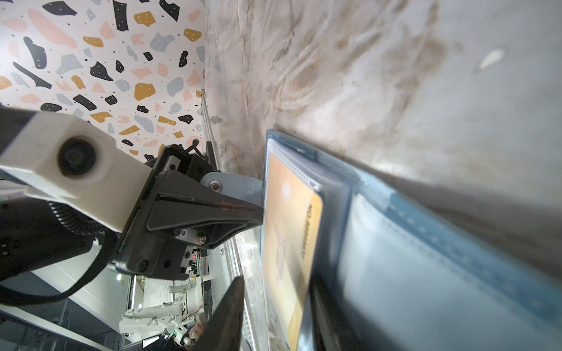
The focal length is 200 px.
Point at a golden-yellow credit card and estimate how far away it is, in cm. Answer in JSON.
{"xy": [293, 204], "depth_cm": 9.5}
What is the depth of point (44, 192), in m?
0.101
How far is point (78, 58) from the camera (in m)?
0.461
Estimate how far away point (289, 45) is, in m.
0.113
